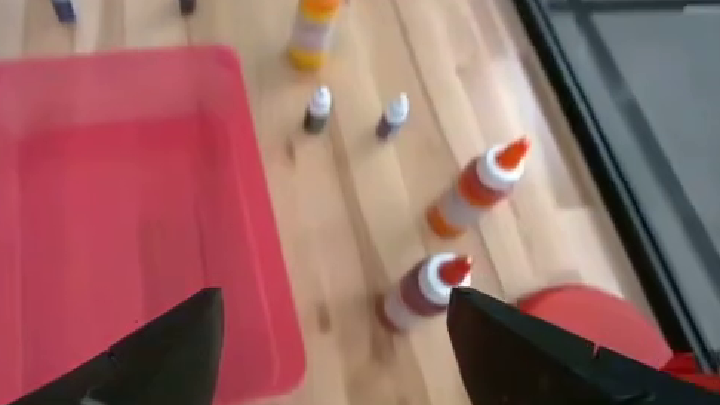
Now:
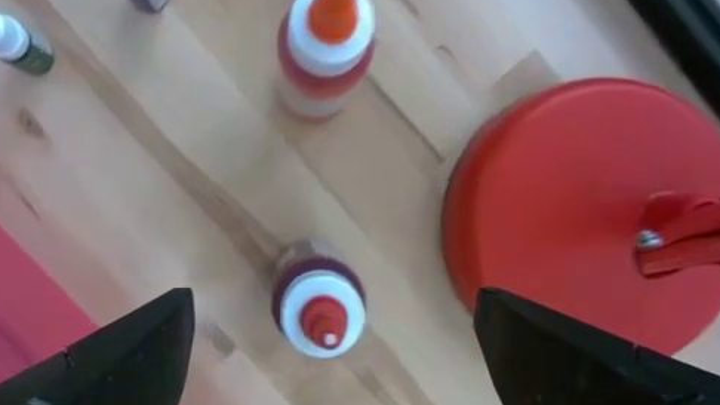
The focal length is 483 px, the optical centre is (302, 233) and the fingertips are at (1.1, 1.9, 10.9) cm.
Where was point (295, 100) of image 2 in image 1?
[449, 208]
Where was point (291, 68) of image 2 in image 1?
[468, 181]
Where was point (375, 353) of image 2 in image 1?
[414, 385]
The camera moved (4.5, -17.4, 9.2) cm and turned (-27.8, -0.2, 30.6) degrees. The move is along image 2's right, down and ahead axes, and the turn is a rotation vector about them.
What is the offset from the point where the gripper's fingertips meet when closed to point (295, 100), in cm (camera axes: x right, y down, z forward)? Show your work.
In image 1: (449, 208)
Lens distortion: small
Corrected for the turn = (449, 208) rotated by (27.8, 0.2, -30.6) degrees = (370, -137)
Parallax in y = -137 − 100 = -237 px
Pixels from centre = -137 − 233 = -370 px
Depth = (focal length × move down − pixels from centre × move ahead) ÷ parallax = (483 × (-17.4) − (-370) × 9.2) ÷ (-237) = (-8404.2 − (-3404)) ÷ (-237) = -5000.2 ÷ (-237) = 21.1 cm
Right of the camera = (x − centre x) × depth ÷ focal length = (295 − 302) × 21.1 ÷ 483 = -0.3 cm
Down from the camera = (y − centre y) × depth ÷ focal length = (100 − 233) × 21.1 ÷ 483 = -5.8 cm
From the fingertips = (right, down, depth) − fingertips = (-0.3, -5.8, 21.1) − (1.1, 1.9, 10.9) = (-1.4, -7.7, 10.2) cm
Between the fingers? no
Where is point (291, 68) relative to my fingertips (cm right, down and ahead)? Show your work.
In image 1: (468, 181)
Lens distortion: small
Corrected for the turn = (468, 181) rotated by (27.8, 0.2, -30.6) degrees = (377, -188)
Parallax in y = -188 − 68 = -256 px
Pixels from centre = -188 − 233 = -421 px
Depth = (focal length × move down − pixels from centre × move ahead) ÷ parallax = (483 × (-17.4) − (-421) × 9.2) ÷ (-256) = (-8404.2 − (-3873.2)) ÷ (-256) = -4531 ÷ (-256) = 17.7 cm
Right of the camera = (x − centre x) × depth ÷ focal length = (291 − 302) × 17.7 ÷ 483 = -0.4 cm
Down from the camera = (y − centre y) × depth ÷ focal length = (68 − 233) × 17.7 ÷ 483 = -6.0 cm
From the fingertips = (right, down, depth) − fingertips = (-0.4, -6.0, 17.7) − (1.1, 1.9, 10.9) = (-1.5, -7.9, 6.8) cm
Between the fingers? no
